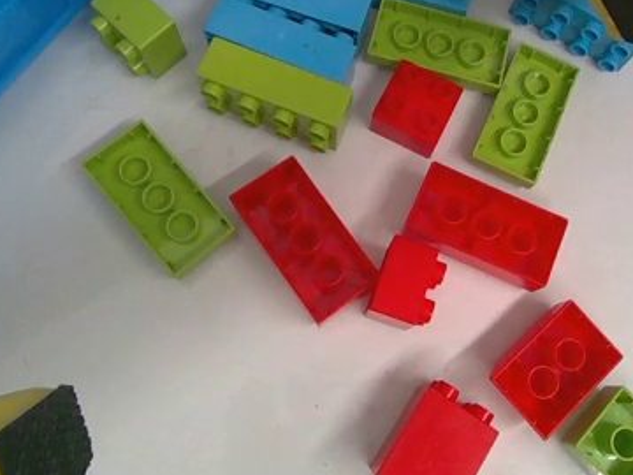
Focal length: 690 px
What gripper opening do I need for one of the red bricks in inches?
1.3 inches
How far does one of the red bricks extend at its longest in inches?
2.6 inches
